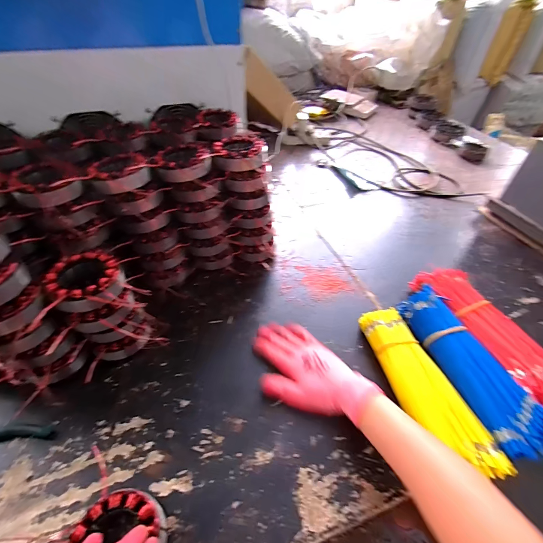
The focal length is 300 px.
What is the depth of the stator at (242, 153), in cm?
51.4
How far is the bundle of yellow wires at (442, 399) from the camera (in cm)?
42.6
